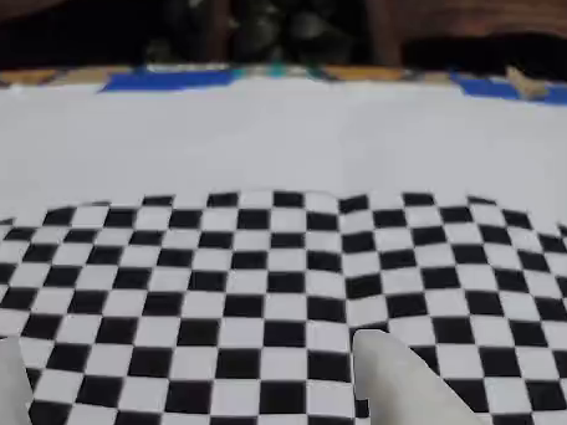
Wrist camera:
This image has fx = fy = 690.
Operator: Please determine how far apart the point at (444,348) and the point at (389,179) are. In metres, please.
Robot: 0.160 metres
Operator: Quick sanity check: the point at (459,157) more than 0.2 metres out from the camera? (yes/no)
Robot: yes
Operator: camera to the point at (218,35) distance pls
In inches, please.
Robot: Around 32.3 inches.
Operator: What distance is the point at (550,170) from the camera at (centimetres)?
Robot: I'd estimate 45.5 centimetres.
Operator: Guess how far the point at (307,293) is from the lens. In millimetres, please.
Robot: Depth: 339 millimetres.
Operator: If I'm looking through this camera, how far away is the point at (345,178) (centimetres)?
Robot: 43.9 centimetres from the camera.
